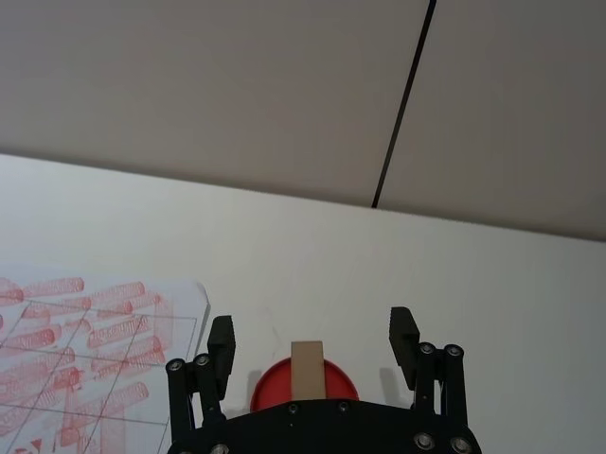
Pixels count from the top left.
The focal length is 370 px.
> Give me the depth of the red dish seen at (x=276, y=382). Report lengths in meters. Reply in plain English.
From where the picture was taken, the red dish seen at (x=276, y=382) is about 0.227 m away.
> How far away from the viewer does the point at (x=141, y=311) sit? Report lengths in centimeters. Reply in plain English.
Along the camera's viewing axis, the point at (x=141, y=311) is 25.7 cm out.
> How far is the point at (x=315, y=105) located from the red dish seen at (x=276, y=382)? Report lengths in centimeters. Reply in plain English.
In the real scene, the point at (x=315, y=105) and the red dish seen at (x=276, y=382) are separated by 19.9 cm, point to point.
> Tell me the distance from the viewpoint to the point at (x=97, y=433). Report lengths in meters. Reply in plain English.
The z-distance from the camera to the point at (x=97, y=433) is 0.208 m.
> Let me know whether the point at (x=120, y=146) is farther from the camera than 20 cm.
yes
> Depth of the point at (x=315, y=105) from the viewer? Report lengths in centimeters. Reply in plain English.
The point at (x=315, y=105) has a depth from the camera of 28.5 cm.
